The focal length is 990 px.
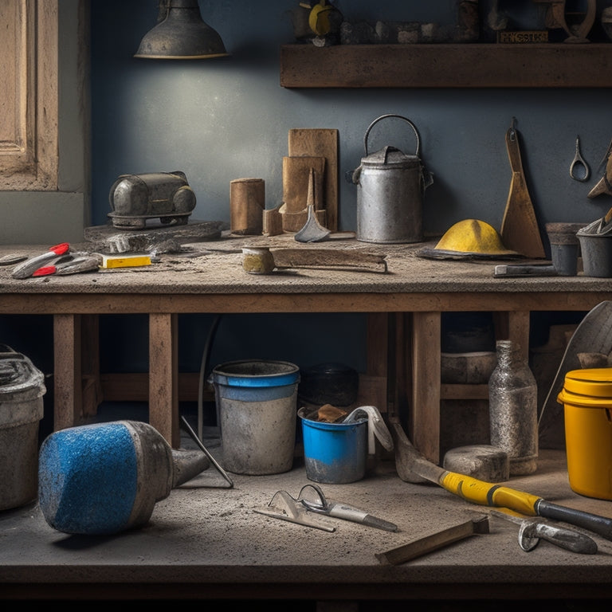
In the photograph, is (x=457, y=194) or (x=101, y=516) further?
(x=457, y=194)

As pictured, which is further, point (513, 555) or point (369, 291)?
point (369, 291)

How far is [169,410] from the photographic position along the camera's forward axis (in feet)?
12.3

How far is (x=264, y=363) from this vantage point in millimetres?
4051

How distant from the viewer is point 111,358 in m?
4.95

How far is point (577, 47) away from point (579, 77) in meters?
0.14

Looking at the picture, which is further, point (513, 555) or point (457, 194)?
point (457, 194)

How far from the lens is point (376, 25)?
15.3 ft

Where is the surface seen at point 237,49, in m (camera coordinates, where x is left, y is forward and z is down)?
(0.34, 4.80, -1.25)

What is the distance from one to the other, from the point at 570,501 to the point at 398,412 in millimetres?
1380

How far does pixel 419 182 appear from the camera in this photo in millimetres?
4582

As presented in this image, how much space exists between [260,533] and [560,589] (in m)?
0.94

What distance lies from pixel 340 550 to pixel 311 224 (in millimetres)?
1880

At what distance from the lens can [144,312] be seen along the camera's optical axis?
142 inches

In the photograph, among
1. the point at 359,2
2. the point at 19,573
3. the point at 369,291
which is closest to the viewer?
the point at 19,573

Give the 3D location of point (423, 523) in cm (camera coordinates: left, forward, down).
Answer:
(-39, 326, 72)

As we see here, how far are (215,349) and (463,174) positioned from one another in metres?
1.50

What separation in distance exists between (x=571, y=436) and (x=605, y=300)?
1.74ft

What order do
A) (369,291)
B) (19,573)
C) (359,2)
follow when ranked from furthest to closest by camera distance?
1. (359,2)
2. (369,291)
3. (19,573)

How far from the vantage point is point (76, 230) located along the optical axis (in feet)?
15.6

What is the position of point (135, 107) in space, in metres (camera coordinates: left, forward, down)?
(0.84, 4.84, -0.97)

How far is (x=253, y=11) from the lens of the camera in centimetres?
477

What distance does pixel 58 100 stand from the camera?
4633mm
